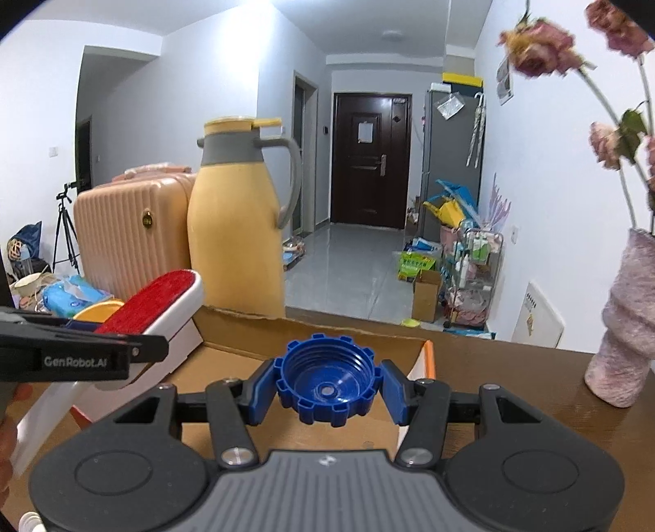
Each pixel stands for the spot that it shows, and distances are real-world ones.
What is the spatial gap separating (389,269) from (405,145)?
2.143m

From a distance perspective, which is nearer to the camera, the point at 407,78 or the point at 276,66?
the point at 276,66

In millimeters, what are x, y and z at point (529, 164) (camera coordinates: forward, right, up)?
(1215, 1032, 676)

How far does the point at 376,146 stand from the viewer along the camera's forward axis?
4.050m

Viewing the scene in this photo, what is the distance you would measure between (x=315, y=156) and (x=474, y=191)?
7.302 feet

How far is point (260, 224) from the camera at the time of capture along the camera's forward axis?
1.265 ft

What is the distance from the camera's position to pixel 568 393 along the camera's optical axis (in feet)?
1.031

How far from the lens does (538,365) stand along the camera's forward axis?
0.379 m

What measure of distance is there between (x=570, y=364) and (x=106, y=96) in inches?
192.71

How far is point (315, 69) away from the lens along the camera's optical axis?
326.7cm

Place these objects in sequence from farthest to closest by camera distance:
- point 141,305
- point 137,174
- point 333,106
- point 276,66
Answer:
1. point 333,106
2. point 276,66
3. point 137,174
4. point 141,305

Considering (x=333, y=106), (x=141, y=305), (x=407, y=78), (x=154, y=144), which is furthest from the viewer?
(x=333, y=106)

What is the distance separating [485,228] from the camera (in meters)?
1.822

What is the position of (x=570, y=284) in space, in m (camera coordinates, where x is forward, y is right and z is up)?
(0.802, 0.827, 0.038)

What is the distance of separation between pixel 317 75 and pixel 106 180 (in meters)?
3.194

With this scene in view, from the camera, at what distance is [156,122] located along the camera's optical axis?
2.553 m

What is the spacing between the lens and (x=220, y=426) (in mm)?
68

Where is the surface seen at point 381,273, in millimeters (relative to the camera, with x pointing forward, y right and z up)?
(2952, 515, 217)

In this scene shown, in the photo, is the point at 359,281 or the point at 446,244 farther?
the point at 359,281

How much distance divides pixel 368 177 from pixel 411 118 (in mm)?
1122

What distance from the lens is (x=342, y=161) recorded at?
428.3 cm

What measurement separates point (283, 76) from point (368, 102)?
1739mm

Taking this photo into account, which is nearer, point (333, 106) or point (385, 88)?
point (385, 88)
